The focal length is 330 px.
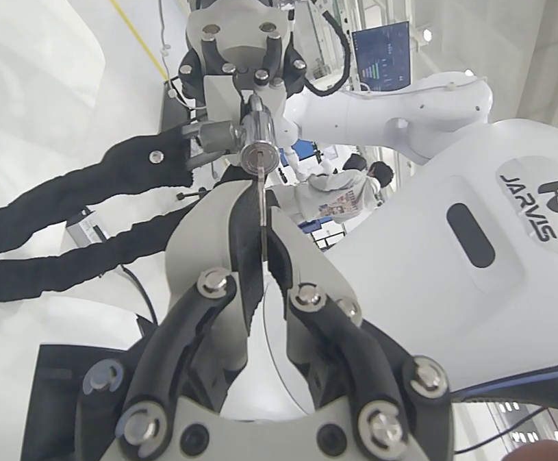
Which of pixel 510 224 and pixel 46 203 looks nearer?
pixel 46 203

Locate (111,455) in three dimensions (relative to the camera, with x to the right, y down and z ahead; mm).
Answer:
(-30, 41, 59)

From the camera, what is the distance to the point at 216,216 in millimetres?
106

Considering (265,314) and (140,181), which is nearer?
(140,181)

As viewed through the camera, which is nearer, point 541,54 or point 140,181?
point 140,181

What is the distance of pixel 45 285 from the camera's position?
0.874 feet

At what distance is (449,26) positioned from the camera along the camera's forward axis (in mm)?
4785

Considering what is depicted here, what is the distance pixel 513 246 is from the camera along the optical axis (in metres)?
0.282

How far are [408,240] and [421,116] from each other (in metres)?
0.219

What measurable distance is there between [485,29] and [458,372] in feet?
19.228

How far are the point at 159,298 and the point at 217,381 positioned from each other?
181.5 cm

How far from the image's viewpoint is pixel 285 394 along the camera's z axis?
417 mm

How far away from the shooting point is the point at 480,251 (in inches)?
12.09

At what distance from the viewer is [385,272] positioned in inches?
14.62

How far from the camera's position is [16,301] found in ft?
0.893

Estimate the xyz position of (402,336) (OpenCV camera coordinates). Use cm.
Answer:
(12.6, 10.8, 34.5)

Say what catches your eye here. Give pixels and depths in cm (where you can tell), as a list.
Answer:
- key [261, 205]
- keyhole [261, 153]: 14.3 cm

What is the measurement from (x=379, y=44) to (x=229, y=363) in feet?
13.865
